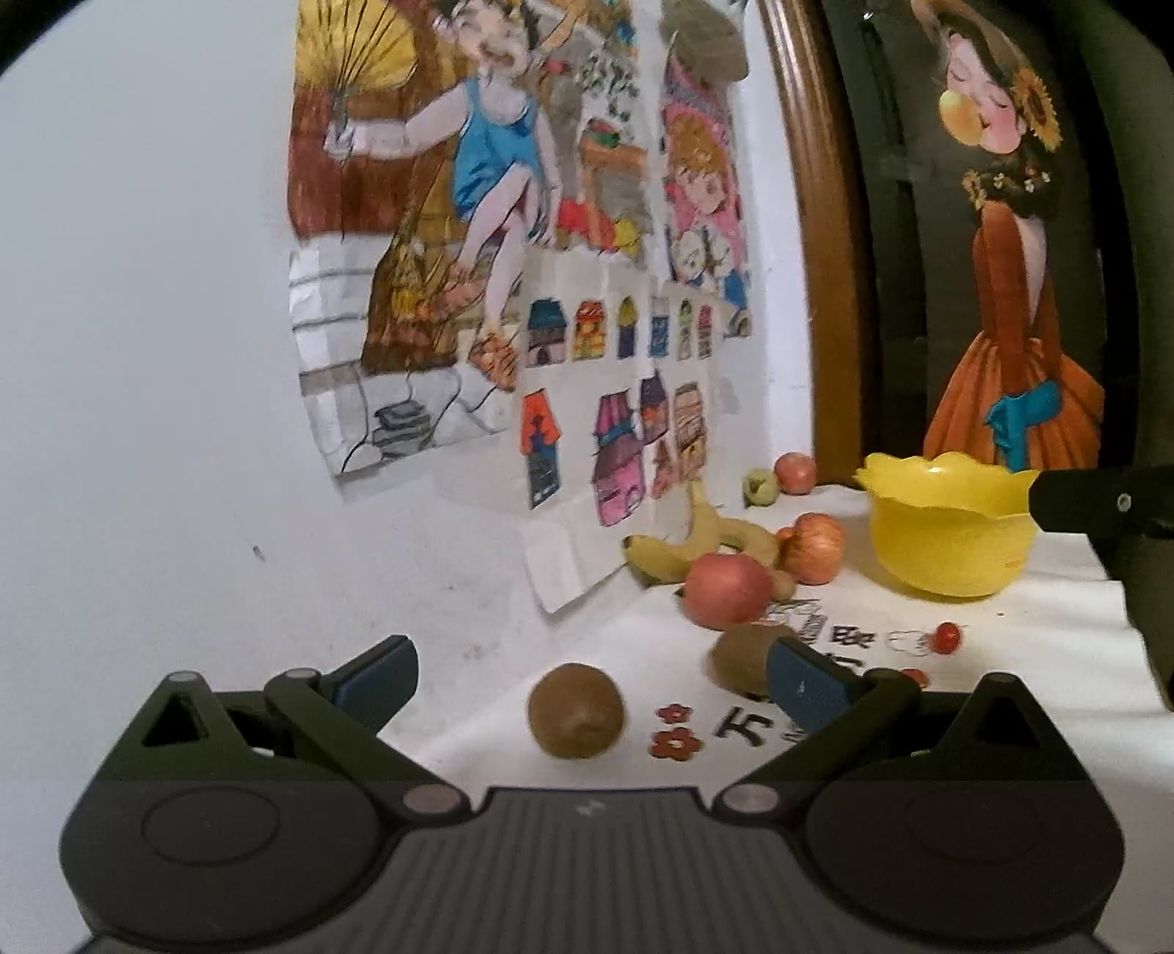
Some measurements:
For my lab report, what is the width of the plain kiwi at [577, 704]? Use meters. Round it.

I'd say 0.05 m.

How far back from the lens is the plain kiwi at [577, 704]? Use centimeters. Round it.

28 cm or so.

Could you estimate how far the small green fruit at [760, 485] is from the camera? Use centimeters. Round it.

Maybe 71 cm.

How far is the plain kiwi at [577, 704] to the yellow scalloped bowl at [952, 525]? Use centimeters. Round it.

Straight line: 32 cm.

